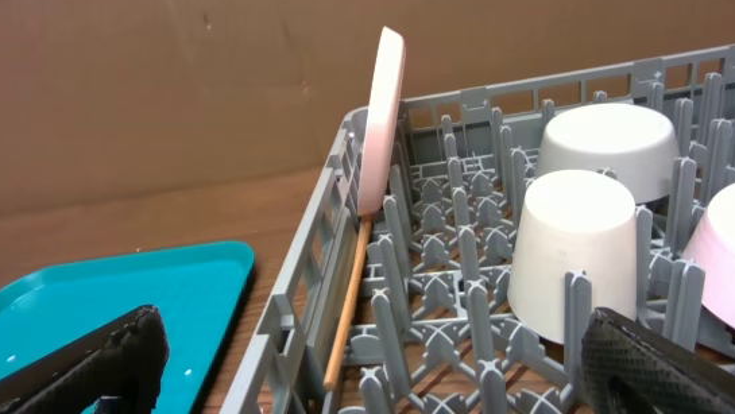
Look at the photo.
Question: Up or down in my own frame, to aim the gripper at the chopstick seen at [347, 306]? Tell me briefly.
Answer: Move down.

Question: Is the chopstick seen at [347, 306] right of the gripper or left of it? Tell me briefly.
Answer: I'm going with left.

